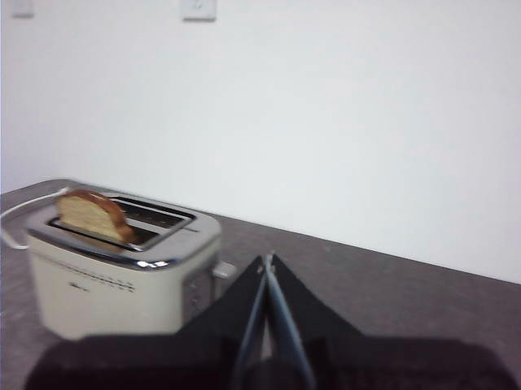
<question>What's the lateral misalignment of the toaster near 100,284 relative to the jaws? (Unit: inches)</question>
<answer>7.8 in left or so.</answer>
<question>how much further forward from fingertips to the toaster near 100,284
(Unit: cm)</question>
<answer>Around 26.5 cm forward.</answer>
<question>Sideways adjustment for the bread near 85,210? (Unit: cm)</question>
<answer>Something like 22.6 cm left.</answer>
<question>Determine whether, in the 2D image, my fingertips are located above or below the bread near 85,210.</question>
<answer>In the 2D image, the fingertips are below the bread near 85,210.</answer>
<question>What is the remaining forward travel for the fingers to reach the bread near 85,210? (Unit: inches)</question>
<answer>The bread near 85,210: 12.5 in.</answer>
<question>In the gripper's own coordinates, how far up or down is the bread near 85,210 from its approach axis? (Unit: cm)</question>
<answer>It's 11.4 cm down in the gripper's frame.</answer>
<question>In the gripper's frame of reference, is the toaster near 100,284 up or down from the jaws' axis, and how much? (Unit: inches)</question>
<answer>It's 7.4 in down in the gripper's frame.</answer>
